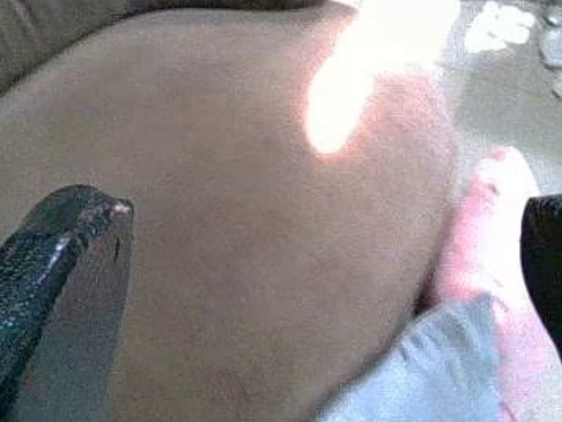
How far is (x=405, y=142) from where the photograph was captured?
679mm

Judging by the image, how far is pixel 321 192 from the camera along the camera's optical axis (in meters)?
0.608

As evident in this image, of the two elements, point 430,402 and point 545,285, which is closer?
point 545,285

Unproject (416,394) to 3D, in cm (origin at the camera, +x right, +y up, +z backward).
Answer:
(10.3, -13.9, -49.7)

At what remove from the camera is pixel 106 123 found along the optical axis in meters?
0.651

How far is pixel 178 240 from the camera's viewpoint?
55.6 cm

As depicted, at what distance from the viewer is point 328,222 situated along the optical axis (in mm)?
591

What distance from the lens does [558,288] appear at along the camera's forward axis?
0.307 feet

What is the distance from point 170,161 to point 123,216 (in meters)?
0.522

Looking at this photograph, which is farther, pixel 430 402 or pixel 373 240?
pixel 373 240

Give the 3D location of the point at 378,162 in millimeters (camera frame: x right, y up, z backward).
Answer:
(99, 49, -648)

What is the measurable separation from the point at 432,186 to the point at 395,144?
0.059 m

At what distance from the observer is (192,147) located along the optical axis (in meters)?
0.627

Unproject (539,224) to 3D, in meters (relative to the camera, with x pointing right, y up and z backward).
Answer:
(0.040, -0.002, -0.100)

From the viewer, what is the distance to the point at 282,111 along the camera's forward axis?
2.219 ft

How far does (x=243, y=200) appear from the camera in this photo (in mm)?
589

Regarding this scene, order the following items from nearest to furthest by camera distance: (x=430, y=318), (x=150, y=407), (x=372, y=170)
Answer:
(x=150, y=407), (x=430, y=318), (x=372, y=170)

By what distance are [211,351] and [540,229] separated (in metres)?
0.438

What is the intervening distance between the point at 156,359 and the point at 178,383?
25 mm

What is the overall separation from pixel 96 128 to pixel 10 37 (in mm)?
161

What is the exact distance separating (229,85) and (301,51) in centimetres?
12.2

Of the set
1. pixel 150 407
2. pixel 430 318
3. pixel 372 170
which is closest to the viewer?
pixel 150 407
